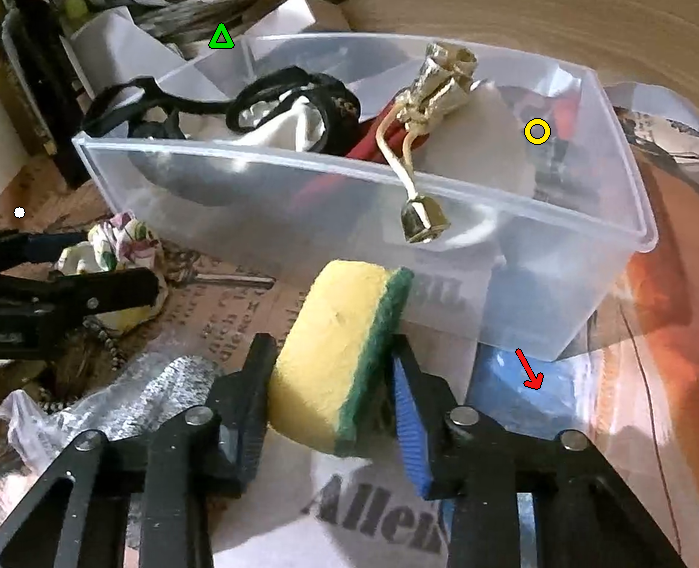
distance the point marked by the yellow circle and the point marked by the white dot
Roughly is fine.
Around 487 millimeters.

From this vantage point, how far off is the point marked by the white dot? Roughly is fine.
That's 272 millimeters.

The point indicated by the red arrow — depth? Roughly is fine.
The point indicated by the red arrow sits about 122 millimeters away.

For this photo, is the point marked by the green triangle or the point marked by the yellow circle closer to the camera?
Should be the point marked by the yellow circle.

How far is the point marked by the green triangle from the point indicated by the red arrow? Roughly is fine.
Best guess: 339 millimeters.

